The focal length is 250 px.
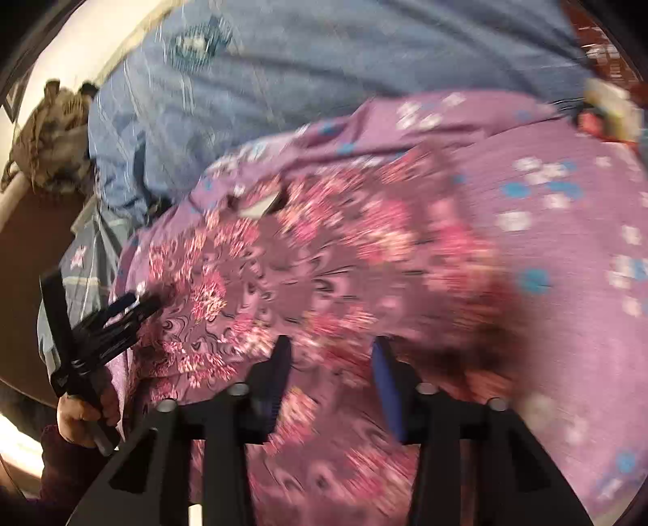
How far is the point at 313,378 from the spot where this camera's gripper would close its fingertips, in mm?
50

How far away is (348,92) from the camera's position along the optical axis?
11.89 inches

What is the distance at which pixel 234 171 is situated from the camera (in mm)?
369

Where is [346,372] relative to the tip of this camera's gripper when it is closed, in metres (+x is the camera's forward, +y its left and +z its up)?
(0.028, -0.011, -0.027)

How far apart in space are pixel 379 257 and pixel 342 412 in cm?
11.1

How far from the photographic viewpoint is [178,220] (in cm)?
39.0

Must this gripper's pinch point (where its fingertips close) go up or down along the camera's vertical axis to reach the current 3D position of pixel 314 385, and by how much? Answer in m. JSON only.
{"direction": "down", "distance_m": 0.038}

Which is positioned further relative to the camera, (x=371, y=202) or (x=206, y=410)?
(x=371, y=202)

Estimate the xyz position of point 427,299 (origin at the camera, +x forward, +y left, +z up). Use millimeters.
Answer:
(156, -66, -15)

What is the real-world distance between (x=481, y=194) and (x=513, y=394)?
0.567 ft

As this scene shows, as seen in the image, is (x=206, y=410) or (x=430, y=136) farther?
(x=430, y=136)

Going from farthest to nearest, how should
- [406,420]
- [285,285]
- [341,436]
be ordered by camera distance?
[285,285]
[341,436]
[406,420]

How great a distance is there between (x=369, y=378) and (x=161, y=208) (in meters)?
0.573

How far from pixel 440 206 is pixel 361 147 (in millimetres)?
148

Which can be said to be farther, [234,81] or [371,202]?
[234,81]

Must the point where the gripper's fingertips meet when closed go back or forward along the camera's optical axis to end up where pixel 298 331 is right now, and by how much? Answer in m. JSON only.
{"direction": "forward", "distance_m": 0.047}

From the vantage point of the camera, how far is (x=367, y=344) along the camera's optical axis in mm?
159

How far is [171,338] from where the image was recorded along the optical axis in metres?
0.207

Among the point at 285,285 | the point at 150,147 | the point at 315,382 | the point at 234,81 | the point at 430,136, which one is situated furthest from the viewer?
the point at 150,147

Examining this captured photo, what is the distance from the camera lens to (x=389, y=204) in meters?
0.186

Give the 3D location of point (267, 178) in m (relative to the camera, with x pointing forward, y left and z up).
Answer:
(0.319, 0.085, 0.136)

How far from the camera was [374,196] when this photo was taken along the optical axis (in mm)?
195

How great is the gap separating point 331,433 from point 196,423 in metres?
0.104

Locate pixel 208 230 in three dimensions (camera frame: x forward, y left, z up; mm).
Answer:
(282, 150, 58)

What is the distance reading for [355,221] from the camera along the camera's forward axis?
0.195 metres

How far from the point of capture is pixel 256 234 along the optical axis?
9.24 inches

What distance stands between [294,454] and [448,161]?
0.994 ft
